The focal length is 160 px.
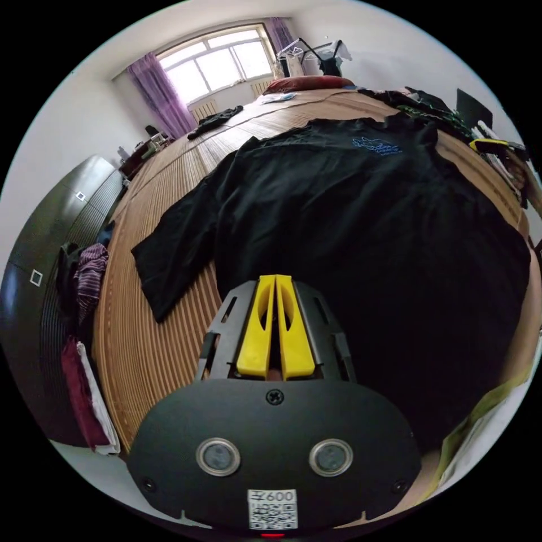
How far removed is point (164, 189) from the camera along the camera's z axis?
44.4 centimetres

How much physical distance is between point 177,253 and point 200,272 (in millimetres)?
77

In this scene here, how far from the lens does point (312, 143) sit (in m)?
0.29

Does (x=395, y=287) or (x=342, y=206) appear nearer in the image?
(x=395, y=287)

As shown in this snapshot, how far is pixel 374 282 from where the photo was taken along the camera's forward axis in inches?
6.24

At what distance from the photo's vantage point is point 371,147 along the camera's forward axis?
0.26m

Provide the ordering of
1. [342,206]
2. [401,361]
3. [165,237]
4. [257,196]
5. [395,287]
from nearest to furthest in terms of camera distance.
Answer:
[401,361] < [395,287] < [342,206] < [257,196] < [165,237]

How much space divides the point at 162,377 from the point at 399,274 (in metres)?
0.36

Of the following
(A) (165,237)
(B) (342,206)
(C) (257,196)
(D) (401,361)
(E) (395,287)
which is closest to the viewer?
(D) (401,361)

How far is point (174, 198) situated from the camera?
377mm

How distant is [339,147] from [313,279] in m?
0.32

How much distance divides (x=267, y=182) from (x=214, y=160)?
291mm

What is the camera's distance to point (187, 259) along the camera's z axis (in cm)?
24.2

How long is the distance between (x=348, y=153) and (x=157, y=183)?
0.72m

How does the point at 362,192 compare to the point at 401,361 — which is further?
the point at 362,192

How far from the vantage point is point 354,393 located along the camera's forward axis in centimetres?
4.4

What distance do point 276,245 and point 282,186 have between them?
0.12 meters

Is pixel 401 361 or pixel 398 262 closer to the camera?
pixel 401 361

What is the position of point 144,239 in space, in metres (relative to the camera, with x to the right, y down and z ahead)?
(-0.341, -0.098, 0.333)

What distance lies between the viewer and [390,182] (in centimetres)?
20.1

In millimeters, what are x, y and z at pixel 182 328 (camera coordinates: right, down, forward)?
(-136, 78, 206)

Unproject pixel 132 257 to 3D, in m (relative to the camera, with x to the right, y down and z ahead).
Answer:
(-0.388, -0.052, 0.332)

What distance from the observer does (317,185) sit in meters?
0.23
